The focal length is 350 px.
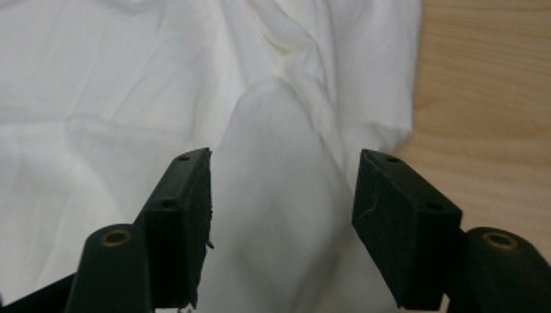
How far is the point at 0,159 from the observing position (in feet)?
0.690

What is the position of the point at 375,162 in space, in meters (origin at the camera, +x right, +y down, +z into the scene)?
(0.026, 0.002, 0.095)

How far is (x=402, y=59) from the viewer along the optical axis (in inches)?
8.55

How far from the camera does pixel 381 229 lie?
89 millimetres

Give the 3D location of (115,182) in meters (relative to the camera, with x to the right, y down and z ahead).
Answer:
(-0.093, 0.015, 0.197)

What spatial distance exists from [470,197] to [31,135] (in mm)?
259

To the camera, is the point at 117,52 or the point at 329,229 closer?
the point at 329,229

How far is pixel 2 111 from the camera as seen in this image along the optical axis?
0.229m

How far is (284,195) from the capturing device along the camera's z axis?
175 millimetres

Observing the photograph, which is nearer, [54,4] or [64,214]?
[64,214]

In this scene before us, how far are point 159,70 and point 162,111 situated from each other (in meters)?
0.034

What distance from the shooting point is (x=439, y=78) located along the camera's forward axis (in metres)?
0.210

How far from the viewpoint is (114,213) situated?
0.188 metres

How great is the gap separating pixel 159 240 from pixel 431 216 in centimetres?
5.6

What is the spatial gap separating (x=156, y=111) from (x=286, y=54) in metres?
0.090

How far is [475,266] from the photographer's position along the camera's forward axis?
66 mm

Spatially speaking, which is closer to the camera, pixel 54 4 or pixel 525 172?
pixel 525 172

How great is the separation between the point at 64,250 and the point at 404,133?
0.640 feet

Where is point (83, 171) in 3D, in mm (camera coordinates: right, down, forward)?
(-115, 9, 202)

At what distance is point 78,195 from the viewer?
195 millimetres

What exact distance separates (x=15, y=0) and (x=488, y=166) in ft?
1.190
